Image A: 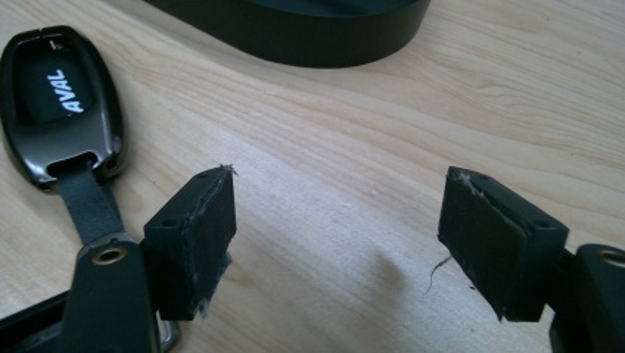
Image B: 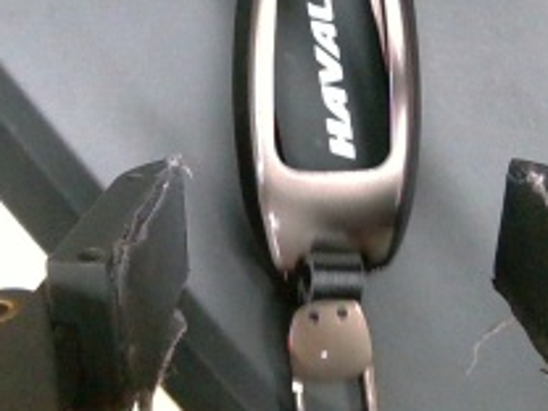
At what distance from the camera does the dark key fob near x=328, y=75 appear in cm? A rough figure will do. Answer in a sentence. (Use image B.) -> Seen from the camera, the dark key fob near x=328, y=75 lies at a depth of 12 centimetres.
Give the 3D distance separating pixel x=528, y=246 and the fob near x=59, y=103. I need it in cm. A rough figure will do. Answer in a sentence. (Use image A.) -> Measured in 3D, the distance from pixel x=528, y=246 to the fob near x=59, y=103 is 17 centimetres.
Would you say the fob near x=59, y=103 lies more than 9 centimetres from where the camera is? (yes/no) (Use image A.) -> Yes.
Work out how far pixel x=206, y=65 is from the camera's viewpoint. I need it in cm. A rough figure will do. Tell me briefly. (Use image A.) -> The distance from the camera to pixel x=206, y=65 is 17 centimetres.
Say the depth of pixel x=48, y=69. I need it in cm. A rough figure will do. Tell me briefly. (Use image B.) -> The camera is separated from pixel x=48, y=69 by 13 centimetres.
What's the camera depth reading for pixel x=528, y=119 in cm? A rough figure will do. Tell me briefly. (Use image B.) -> In camera coordinates, pixel x=528, y=119 has a depth of 14 centimetres.
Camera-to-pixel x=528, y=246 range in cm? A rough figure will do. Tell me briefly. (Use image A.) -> The camera is separated from pixel x=528, y=246 by 7 centimetres.
